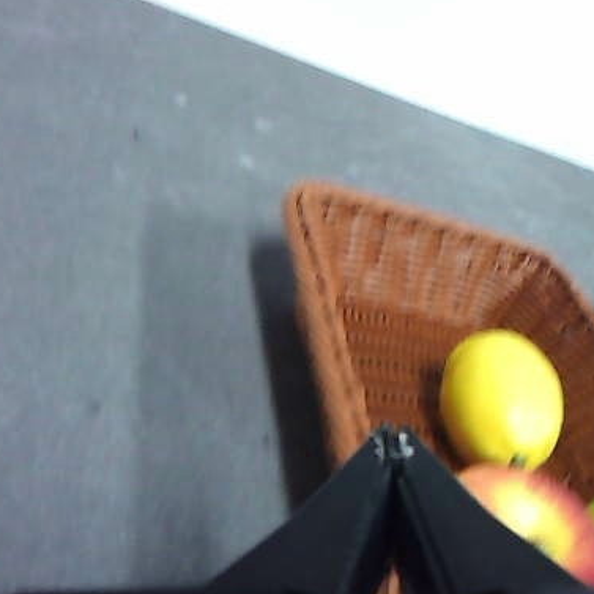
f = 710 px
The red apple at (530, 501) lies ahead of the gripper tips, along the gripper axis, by 9.3 cm.
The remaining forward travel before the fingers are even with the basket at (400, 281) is 29.4 cm.
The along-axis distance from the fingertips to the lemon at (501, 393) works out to 17.5 cm.
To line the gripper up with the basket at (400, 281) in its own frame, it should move 0.5 cm right and 6.5 cm down.
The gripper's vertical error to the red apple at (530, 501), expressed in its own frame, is 7.8 cm down.
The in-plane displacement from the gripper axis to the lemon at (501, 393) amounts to 4.9 cm right and 7.9 cm down.
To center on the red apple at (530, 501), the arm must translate right.
